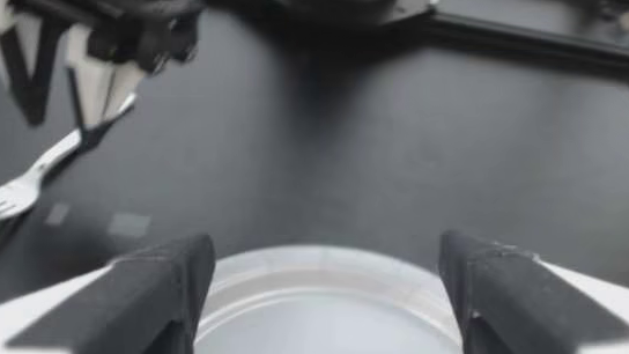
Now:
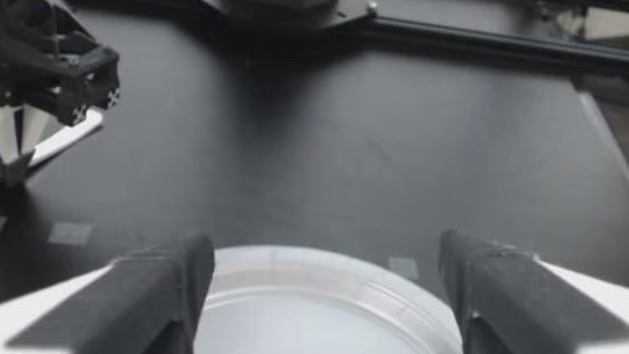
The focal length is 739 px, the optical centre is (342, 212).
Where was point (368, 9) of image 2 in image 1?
[428, 5]
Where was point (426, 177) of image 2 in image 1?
[477, 180]
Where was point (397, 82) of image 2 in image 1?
[452, 81]
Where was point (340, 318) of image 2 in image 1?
[385, 320]
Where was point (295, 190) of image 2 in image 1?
[346, 188]
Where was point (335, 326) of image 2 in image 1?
[380, 328]
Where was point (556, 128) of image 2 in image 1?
[612, 135]
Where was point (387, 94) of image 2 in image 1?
[442, 93]
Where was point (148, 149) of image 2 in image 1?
[205, 142]
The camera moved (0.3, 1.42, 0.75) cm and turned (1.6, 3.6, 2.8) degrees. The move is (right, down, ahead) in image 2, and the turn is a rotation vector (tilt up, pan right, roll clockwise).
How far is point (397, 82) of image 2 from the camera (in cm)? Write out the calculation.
In image 1: (452, 81)
Lens distortion: small
With the camera's turn undone = (452, 81) rotated by (-1.6, -3.6, -2.8) degrees = (399, 99)
Parallax in y = 99 - 82 = 17 px
Pixels from centre = 99 - 212 = -113 px
Depth = (focal length * move down - pixels from centre * move ahead) / parallax = (739 * 1.42 - (-113) * 0.75) / 17 = (1049.38 - (-84.75)) / 17 = 1134.13 / 17 = 66.7 cm
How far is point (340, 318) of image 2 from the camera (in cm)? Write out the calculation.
In image 1: (385, 320)
Lens distortion: small
With the camera's turn undone = (385, 320) rotated by (-1.6, -3.6, -2.8) degrees = (344, 340)
Parallax in y = 340 - 318 = 22 px
Pixels from centre = 340 - 212 = 128 px
Depth = (focal length * move down - pixels from centre * move ahead) / parallax = (739 * 1.42 - 128 * 0.75) / 22 = (1049.38 - 96) / 22 = 953.38 / 22 = 43.3 cm
